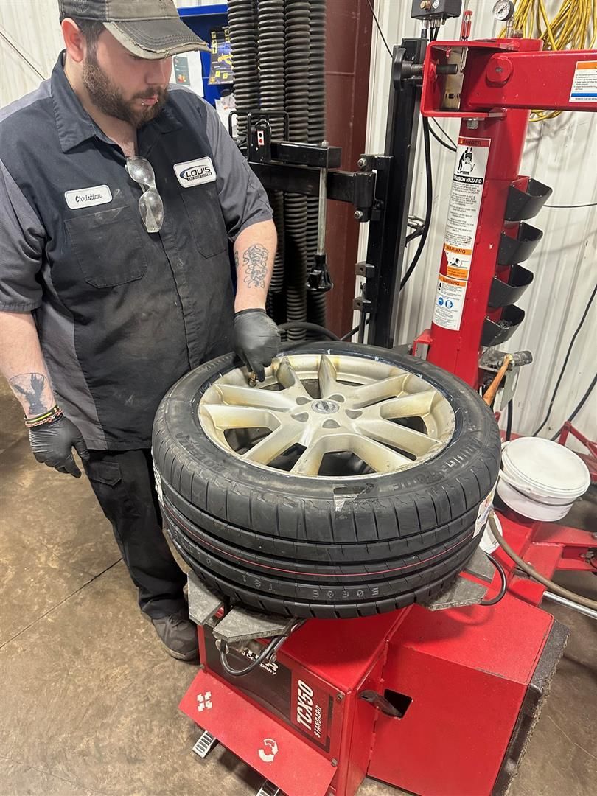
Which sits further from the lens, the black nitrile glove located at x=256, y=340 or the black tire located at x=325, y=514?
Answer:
The black nitrile glove
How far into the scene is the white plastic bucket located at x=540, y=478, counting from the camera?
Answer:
6.7 feet
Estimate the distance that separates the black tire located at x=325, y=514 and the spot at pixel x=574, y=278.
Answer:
5.6 feet
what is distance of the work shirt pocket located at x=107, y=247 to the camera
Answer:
5.5 feet
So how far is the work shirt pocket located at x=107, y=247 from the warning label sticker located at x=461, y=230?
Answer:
2.8 feet
